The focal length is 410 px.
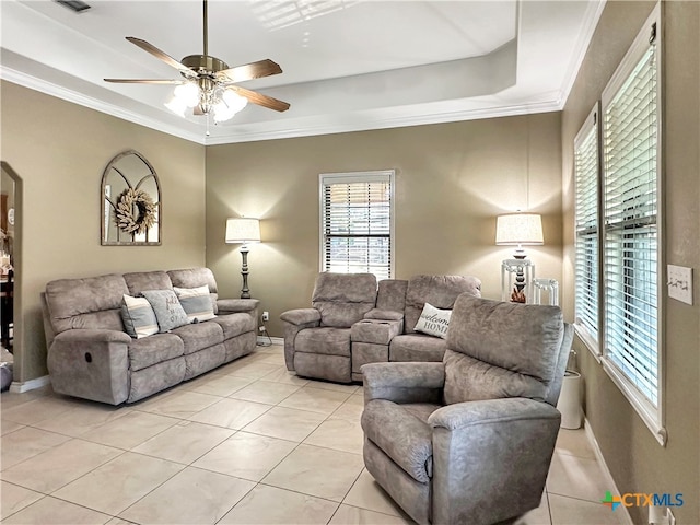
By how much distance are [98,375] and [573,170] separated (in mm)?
4313

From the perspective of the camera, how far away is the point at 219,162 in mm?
5785

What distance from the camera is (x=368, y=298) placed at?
464 centimetres

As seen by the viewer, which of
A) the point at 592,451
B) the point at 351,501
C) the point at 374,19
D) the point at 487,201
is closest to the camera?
the point at 351,501

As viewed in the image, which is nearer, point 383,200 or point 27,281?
point 27,281

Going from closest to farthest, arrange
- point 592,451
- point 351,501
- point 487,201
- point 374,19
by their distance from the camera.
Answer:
point 351,501 < point 592,451 < point 374,19 < point 487,201

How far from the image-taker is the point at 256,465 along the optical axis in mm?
2553

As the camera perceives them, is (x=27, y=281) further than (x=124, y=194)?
No

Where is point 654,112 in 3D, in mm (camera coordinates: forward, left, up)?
(1593, -1178, 582)

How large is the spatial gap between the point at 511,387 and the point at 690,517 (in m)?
0.87

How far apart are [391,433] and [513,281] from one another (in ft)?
9.76

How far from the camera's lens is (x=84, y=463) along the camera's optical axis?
2.56 meters

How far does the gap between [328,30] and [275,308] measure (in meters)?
3.43

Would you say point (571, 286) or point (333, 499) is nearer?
point (333, 499)

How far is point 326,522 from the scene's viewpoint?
79.5 inches

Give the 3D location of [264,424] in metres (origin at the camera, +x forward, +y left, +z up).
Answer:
(3.13, 0.65, -1.23)

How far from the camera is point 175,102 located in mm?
2717

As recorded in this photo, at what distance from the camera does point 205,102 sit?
8.69ft

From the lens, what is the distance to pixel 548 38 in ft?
9.77

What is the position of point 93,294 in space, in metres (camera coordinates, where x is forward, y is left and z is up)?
(3.85, 2.40, -0.30)

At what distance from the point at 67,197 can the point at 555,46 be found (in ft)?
14.9

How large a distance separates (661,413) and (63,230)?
15.6 ft

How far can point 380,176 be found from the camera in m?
4.97
